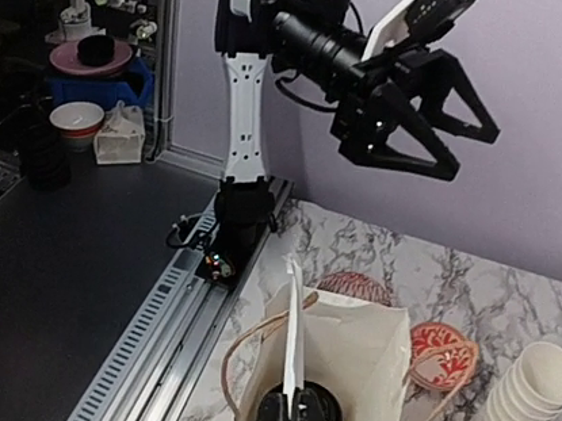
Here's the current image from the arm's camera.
From where the picture was taken, the spot at pixel x=526, y=330 is about 0.75 m away.
From where the picture was taken, the spot at pixel x=290, y=58 is about 0.38 m away.
From where the picture was taken, the spot at pixel x=109, y=413 is about 0.54 m away.
From where the picture was taken, the spot at pixel x=123, y=110 is about 0.92 m away.
From where the picture was taken, the spot at pixel x=539, y=19 is about 0.64 m away.
From where the picture was taken, the spot at pixel x=225, y=295 is about 0.72 m away.
